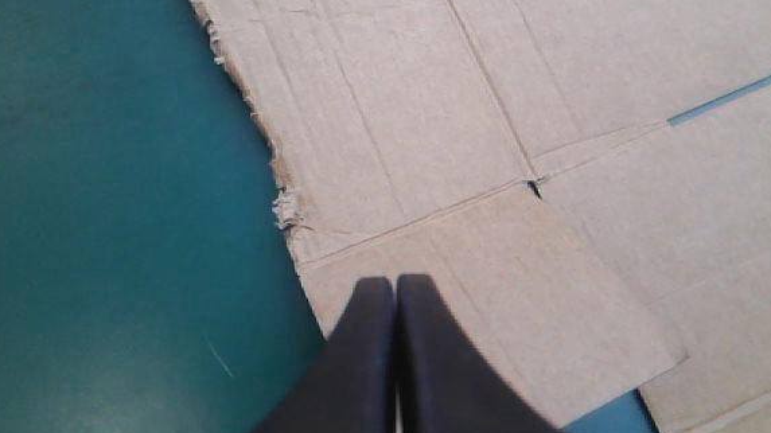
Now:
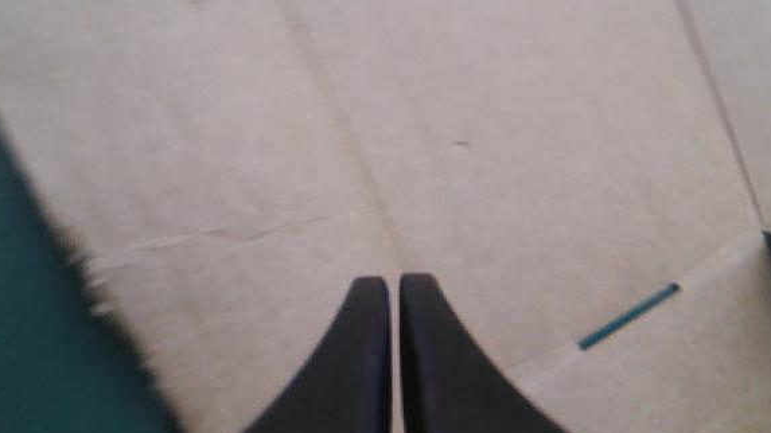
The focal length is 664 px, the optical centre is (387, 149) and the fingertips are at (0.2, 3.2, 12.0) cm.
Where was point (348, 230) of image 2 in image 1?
[416, 16]
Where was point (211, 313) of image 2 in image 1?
[297, 67]
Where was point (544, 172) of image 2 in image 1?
out of view
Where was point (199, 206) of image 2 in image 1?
out of view
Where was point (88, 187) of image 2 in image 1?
out of view
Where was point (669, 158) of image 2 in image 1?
out of view
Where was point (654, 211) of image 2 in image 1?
out of view
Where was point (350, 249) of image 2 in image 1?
[417, 30]
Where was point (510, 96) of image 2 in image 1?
out of view
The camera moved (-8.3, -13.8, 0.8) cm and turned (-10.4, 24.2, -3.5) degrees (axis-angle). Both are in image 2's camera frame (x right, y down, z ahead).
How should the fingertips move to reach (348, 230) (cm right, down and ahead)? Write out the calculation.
Match in image 1: (416, 16)
Lens distortion: small
With the camera's turn undone = (416, 16) rotated by (10.4, -24.2, 3.5) degrees = (129, -140)
Shift in y = -140 - 230 = -370 px
Pixels from centre = -140 - 149 = -289 px
Depth = (focal length · move down - pixels from centre · move ahead) / shift = (664 · (-13.8) - (-289) · 0.8) / (-370) = (-9163.2 - (-231.2)) / (-370) = -8932 / (-370) = 24.1 cm
Right of the camera = (x - centre x) · depth / focal length = (348 - 387) · 24.1 / 664 = -1.4 cm
Down from the camera = (y - centre y) · depth / focal length = (230 - 149) · 24.1 / 664 = 2.9 cm
Offset = (right, down, depth) - fingertips = (-1.4, 2.9, 24.1) - (0.2, 3.2, 12.0) = (-1.6, -0.3, 12.1) cm
Would the fingertips close on that exact spot? no
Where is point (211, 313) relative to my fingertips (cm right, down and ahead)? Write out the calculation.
Match in image 1: (297, 67)
Lens distortion: small
With the camera's turn undone = (297, 67) rotated by (10.4, -24.2, 3.5) degrees = (-29, -104)
Shift in y = -104 - 313 = -417 px
Pixels from centre = -104 - 149 = -253 px
Depth = (focal length · move down - pixels from centre · move ahead) / shift = (664 · (-13.8) - (-253) · 0.8) / (-417) = (-9163.2 - (-202.4)) / (-417) = -8960.8 / (-417) = 21.5 cm
Right of the camera = (x - centre x) · depth / focal length = (211 - 387) · 21.5 / 664 = -5.7 cm
Down from the camera = (y - centre y) · depth / focal length = (313 - 149) · 21.5 / 664 = 5.3 cm
Offset = (right, down, depth) - fingertips = (-5.7, 5.3, 21.5) - (0.2, 3.2, 12.0) = (-5.9, 2.1, 9.5) cm
Would the fingertips close on that exact spot? no
